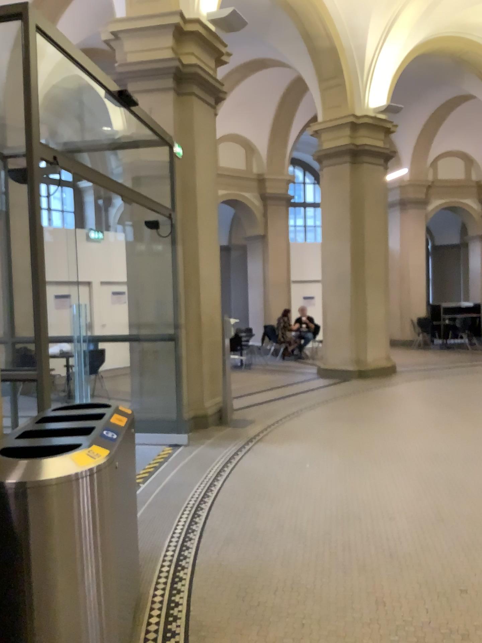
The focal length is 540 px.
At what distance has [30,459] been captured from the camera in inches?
75.6

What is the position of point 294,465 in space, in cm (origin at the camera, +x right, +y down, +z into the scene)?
(47, 131, 489)

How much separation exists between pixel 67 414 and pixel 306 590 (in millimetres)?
1536

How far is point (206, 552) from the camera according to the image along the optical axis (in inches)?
129

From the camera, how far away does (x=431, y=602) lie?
2.72 meters

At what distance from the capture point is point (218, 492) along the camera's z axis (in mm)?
4285

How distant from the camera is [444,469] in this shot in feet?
15.1

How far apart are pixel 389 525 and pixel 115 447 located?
6.85 ft

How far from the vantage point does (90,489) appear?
75.6 inches

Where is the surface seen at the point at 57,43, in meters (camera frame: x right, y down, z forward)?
(-1.18, -1.77, 3.47)

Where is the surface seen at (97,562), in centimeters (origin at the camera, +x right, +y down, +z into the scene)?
(-52, 88, 197)

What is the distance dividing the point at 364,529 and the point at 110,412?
191 centimetres

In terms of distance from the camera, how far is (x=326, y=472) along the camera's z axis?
4.66m

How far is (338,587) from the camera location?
2859mm

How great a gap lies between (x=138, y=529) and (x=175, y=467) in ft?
4.33

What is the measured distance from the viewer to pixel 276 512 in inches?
152
